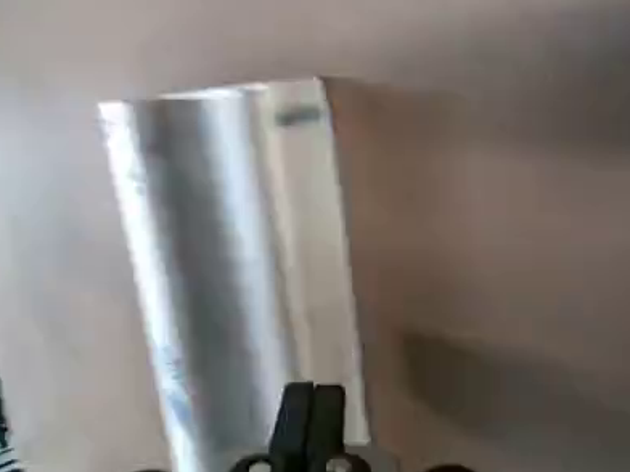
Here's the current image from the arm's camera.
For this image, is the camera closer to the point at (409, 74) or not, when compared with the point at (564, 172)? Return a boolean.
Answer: false
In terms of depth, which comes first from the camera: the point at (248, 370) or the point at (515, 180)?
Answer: the point at (515, 180)
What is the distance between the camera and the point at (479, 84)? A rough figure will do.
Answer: 14cm
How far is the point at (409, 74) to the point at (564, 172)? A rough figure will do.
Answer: 5cm
